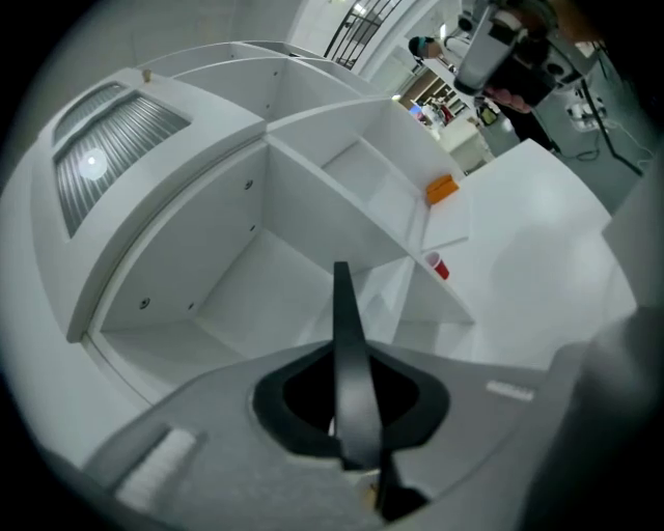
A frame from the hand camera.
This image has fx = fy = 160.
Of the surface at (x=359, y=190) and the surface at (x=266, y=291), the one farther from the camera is the surface at (x=359, y=190).
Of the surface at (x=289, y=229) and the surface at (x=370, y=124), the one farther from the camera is the surface at (x=370, y=124).
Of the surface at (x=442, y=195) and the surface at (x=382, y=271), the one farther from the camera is the surface at (x=442, y=195).
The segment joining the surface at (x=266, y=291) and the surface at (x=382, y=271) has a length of 24.9 centimetres.
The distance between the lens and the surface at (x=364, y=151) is 64.7 centimetres.
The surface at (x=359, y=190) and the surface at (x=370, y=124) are 41.0 centimetres apart.
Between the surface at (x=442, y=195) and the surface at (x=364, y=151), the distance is 42.5 centimetres.
